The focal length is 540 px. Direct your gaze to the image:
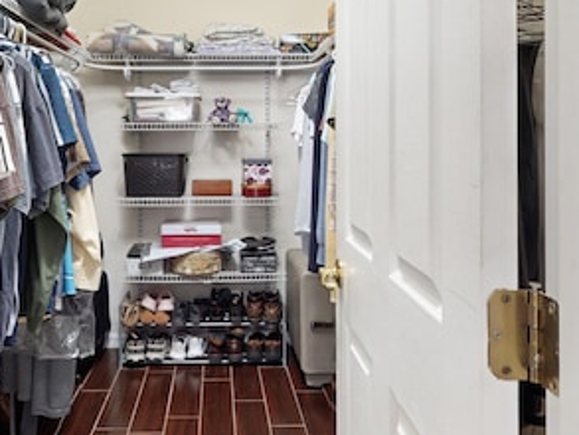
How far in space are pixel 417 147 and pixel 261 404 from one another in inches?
87.9

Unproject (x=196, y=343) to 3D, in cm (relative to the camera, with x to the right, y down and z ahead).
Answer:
(-57, 73, 325)

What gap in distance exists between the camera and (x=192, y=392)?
112 inches

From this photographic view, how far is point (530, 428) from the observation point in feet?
3.35

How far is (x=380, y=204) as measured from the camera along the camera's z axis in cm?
101

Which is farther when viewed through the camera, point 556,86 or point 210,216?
point 210,216

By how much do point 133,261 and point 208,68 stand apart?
4.15 ft

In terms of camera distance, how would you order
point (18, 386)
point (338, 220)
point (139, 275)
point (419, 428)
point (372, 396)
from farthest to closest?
point (139, 275), point (18, 386), point (338, 220), point (372, 396), point (419, 428)

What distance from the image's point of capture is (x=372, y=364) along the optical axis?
3.63ft

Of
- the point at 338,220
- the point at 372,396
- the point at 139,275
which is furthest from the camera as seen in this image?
the point at 139,275

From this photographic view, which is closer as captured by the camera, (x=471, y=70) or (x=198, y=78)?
(x=471, y=70)

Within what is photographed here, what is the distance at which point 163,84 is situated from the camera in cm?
332

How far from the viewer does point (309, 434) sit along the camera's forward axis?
2538 mm

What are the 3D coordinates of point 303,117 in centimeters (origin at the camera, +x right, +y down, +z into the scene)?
(5, -45, 242)

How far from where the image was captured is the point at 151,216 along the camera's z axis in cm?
336

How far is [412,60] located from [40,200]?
1.09 m

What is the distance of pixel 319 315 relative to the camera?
2.93 m

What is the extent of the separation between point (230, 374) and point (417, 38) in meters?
2.62

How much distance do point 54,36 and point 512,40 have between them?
1.97 meters

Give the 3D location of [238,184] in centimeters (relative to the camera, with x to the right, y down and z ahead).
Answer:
(-35, -22, 343)

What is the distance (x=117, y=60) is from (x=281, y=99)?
1.07m

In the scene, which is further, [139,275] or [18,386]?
[139,275]

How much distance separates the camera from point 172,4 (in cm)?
323
